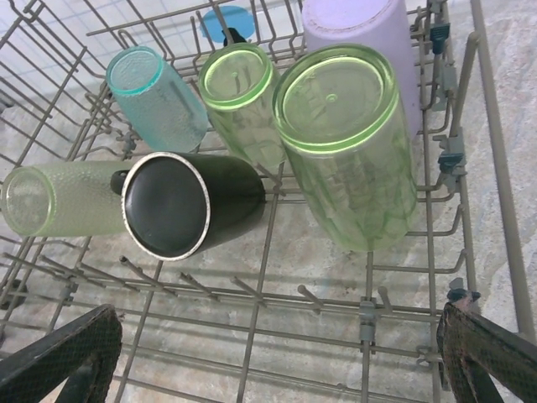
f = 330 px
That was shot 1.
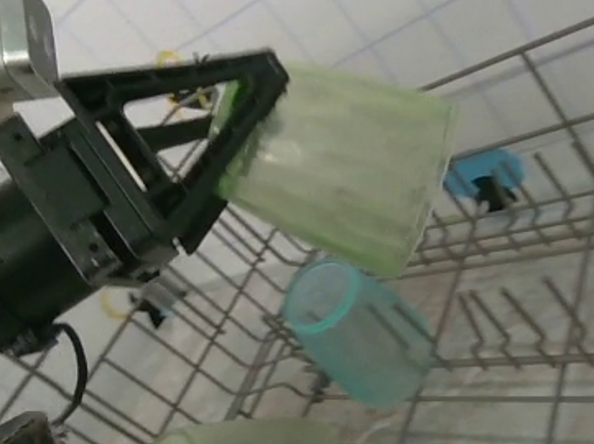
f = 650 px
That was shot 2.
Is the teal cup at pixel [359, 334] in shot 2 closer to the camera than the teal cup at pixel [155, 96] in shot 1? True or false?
false
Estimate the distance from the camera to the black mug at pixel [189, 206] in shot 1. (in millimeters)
around 231 millimeters
